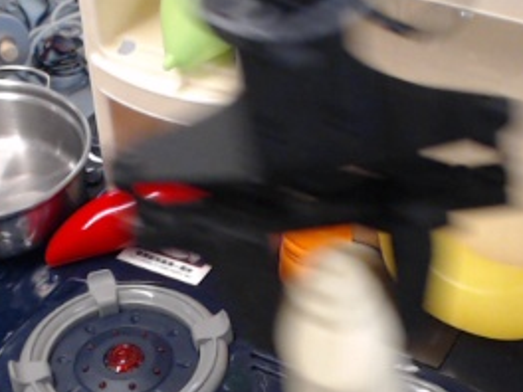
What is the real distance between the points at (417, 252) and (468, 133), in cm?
3.5
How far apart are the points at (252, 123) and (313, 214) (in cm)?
3.9
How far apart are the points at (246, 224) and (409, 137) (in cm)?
4.7
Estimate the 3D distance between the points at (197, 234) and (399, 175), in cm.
5.3
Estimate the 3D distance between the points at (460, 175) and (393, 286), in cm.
3.5
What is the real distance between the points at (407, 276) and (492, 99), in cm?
5.1
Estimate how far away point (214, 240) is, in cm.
30.4
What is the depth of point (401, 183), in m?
0.302
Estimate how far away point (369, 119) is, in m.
0.297
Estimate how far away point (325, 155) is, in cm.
29.0
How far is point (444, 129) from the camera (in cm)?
29.2
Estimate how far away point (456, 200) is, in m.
0.312
